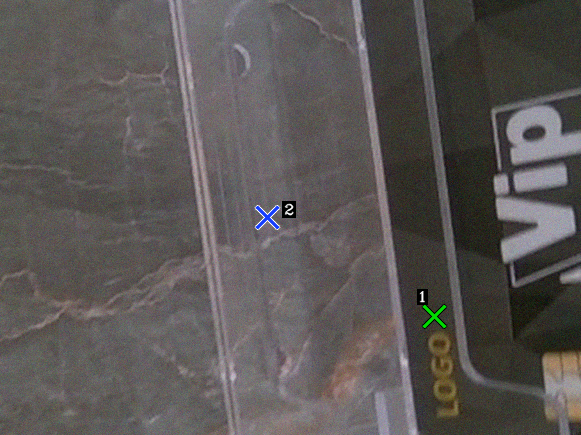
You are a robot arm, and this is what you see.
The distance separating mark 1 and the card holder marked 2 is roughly 4.0cm.
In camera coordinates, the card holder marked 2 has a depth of 14.7cm.
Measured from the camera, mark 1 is 12.9cm away.
